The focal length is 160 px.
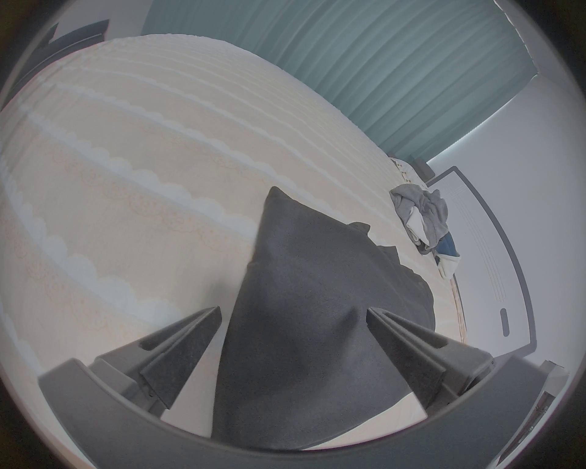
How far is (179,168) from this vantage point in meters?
0.107

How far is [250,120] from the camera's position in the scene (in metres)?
0.196

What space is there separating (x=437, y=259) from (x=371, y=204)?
55.8 cm

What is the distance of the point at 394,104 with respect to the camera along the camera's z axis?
0.953m

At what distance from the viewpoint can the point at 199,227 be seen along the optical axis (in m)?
0.099

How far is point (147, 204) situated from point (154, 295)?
0.060 meters

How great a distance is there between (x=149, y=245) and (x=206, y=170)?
0.079 metres

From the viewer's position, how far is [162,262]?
77 mm

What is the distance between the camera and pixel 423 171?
1.189 m

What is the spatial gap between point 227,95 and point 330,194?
0.241m

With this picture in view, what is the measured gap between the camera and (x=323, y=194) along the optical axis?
0.208 metres

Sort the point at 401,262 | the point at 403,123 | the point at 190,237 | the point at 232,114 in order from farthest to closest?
the point at 403,123 > the point at 401,262 > the point at 232,114 > the point at 190,237

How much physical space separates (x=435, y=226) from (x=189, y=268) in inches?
21.09

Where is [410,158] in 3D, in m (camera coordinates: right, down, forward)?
(1.255, -0.808, 1.336)

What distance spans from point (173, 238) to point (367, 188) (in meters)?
0.371

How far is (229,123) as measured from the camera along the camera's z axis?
167 mm

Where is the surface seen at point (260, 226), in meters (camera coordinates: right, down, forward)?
(-0.026, -0.007, 0.128)

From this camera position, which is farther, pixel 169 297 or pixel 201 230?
pixel 201 230

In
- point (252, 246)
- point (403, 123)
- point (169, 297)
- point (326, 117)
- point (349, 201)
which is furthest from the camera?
point (403, 123)

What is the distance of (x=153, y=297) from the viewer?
0.066 m

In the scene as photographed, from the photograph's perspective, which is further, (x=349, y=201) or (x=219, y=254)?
(x=349, y=201)

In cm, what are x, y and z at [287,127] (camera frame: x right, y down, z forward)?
(-0.8, -19.1, 25.1)

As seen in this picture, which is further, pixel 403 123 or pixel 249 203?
pixel 403 123
